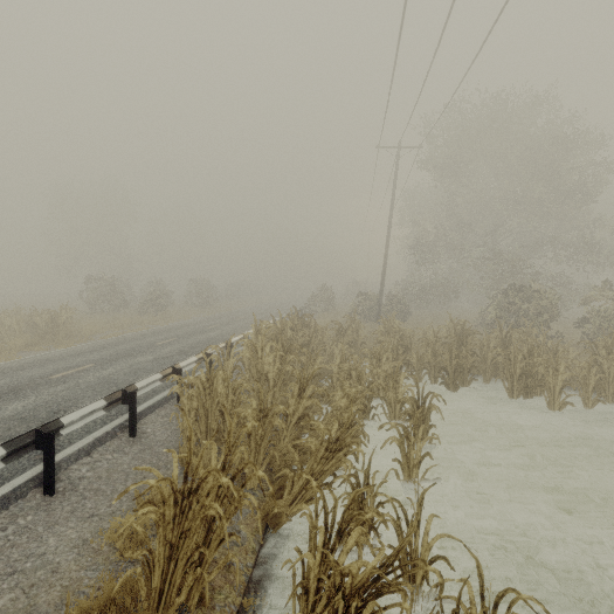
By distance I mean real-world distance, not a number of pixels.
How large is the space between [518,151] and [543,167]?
2.14m

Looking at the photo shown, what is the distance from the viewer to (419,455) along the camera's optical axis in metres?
6.10

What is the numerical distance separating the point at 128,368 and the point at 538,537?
35.1 feet

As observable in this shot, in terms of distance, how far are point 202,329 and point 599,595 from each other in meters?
18.9

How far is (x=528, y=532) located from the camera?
20.3ft

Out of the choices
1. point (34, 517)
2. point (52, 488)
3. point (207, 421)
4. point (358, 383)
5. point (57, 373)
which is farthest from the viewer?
point (57, 373)

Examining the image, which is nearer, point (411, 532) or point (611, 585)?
point (411, 532)

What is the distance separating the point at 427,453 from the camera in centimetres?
656

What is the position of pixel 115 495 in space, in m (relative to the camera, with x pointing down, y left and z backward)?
(2.66, 2.73, -5.27)

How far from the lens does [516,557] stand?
5652 millimetres

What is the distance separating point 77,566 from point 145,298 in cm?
2931

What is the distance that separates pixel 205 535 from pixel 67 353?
13.2m

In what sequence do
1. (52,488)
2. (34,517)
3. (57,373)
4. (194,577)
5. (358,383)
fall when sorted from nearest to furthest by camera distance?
1. (194,577)
2. (34,517)
3. (52,488)
4. (358,383)
5. (57,373)

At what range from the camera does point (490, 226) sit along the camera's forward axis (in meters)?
32.3

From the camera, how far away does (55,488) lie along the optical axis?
5.32 metres

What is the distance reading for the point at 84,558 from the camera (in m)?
4.08

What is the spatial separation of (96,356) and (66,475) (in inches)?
341

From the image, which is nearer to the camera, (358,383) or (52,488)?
(52,488)

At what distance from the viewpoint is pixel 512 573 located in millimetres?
5343

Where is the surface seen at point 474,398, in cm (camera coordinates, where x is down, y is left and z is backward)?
(272, -500, -1187)

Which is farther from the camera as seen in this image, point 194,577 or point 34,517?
point 34,517

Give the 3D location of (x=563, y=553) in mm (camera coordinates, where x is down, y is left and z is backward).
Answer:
(3474, -3597, -5778)
